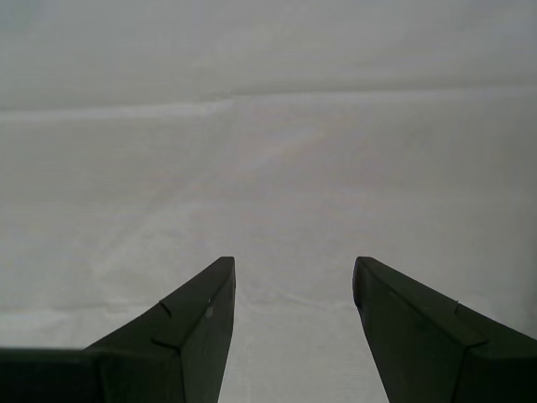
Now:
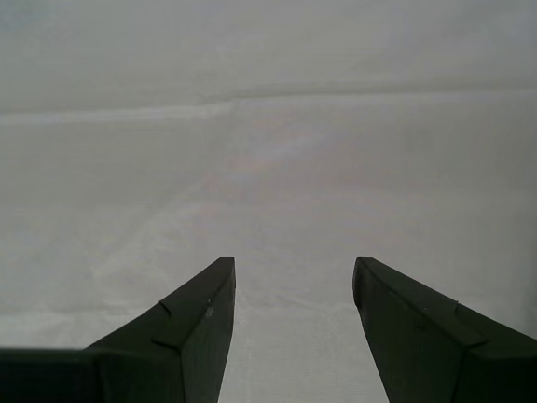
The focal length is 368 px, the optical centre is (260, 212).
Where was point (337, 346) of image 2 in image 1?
[338, 344]
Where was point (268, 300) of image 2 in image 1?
[269, 298]
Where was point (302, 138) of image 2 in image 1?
[302, 136]
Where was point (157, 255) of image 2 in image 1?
[156, 253]
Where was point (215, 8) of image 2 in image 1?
[215, 6]
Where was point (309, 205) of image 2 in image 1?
[309, 203]
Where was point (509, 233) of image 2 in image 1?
[510, 231]
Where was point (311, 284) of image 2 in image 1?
[312, 282]
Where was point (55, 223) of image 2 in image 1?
[54, 221]
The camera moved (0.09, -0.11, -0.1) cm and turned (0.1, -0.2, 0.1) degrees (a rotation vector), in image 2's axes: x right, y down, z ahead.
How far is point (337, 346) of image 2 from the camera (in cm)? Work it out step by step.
Match in image 1: (338, 344)
Lens distortion: small
Corrected for the turn = (338, 344) rotated by (-0.1, 0.2, -0.1) degrees = (340, 345)
Shift in x = 340 - 337 = 3 px, too small to triangulate
Depth by eye ≈ 26.7 cm
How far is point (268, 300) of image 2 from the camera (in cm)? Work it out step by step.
Match in image 1: (269, 298)
Lens distortion: small
Corrected for the turn = (269, 298) rotated by (-0.1, 0.2, -0.1) degrees = (270, 299)
Shift in x = 270 - 268 = 2 px, too small to triangulate
Depth by eye ≈ 27.8 cm
